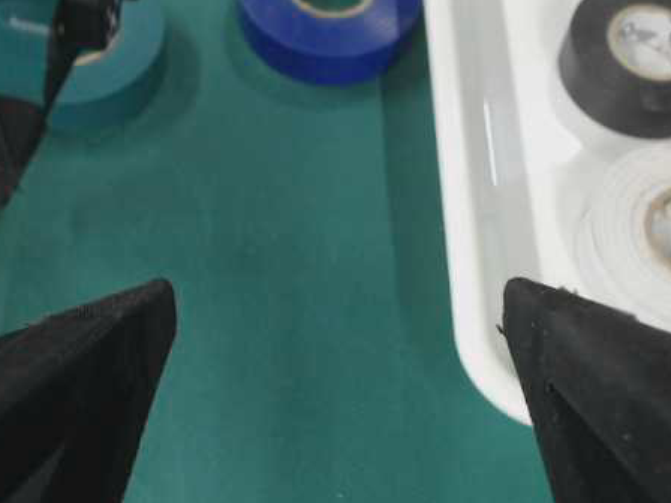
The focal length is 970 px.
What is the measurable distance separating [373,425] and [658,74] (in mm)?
172

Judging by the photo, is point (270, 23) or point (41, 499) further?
point (270, 23)

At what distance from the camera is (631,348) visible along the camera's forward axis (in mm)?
113

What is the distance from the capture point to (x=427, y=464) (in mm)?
311

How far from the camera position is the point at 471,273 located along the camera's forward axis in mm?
297

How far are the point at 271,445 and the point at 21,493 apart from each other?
0.634 feet

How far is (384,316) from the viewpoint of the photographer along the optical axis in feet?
1.096

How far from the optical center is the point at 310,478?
306 mm

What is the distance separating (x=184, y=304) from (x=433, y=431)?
3.69 inches

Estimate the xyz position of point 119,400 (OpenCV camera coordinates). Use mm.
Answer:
(-29, 20, 132)

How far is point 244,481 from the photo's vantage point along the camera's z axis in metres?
0.305

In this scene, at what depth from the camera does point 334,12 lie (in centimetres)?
37.3

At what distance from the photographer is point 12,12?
9.22 inches

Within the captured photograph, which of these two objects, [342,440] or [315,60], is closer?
[342,440]

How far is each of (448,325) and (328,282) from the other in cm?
4.4

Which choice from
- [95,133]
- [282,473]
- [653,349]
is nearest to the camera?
[653,349]

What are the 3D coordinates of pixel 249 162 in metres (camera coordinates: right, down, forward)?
(-0.032, -0.033, 0.359)

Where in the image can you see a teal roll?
(111, 47)
